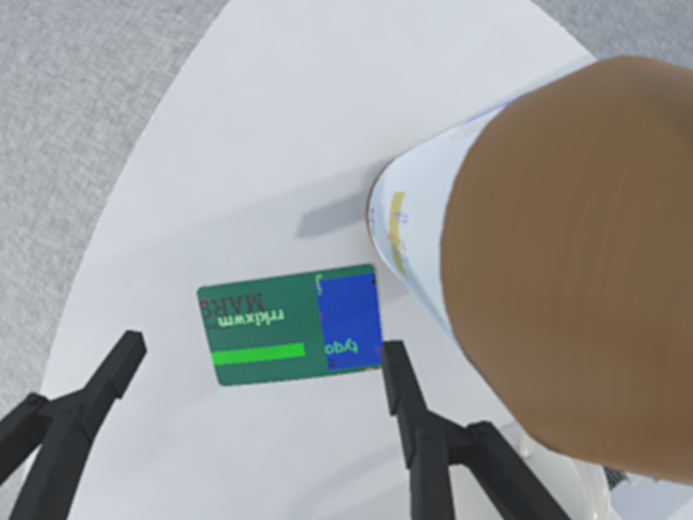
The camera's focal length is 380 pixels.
<question>Which one is more distant from the lens: the point at (353, 376) or the bottle at pixel (623, 269)?</question>
<answer>the point at (353, 376)</answer>
<question>Can you tell me whether the point at (247, 488) or the point at (446, 109) is closer to the camera?</question>
<answer>the point at (446, 109)</answer>
<question>Camera-to-card at pixel (293, 325) range, in mm?</question>
<answer>178 mm</answer>
<question>the point at (108, 40) further from lens than the point at (151, 494)
Yes or no?</question>
<answer>yes</answer>
<question>Estimate how far from the lens the point at (287, 404) is. (in mm)</question>
<answer>186 mm</answer>
<question>How far is the point at (195, 304) from me, looking through this camera, in mm?</question>
<answer>175 mm</answer>
